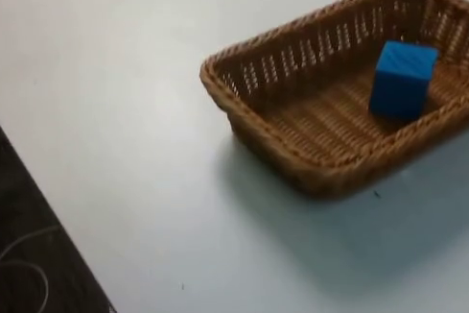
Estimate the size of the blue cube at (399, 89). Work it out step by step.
Real size ≈ 7.0 cm
Endpoints: (393, 117), (410, 44)
Size in the image = √((410 - 393)² + (117 - 44)²) = 75 px
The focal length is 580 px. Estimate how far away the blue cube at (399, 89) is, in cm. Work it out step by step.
Distance = focal length × real size / size in the image = 580 × 7.0 / 75 = 54.1 cm
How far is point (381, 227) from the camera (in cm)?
50.1
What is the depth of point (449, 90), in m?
0.611
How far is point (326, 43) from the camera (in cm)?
61.7
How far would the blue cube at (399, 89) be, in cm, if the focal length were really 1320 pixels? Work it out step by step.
Distance = focal length × real size / size in the image = 1320 × 7.0 / 75 = 123.2 cm
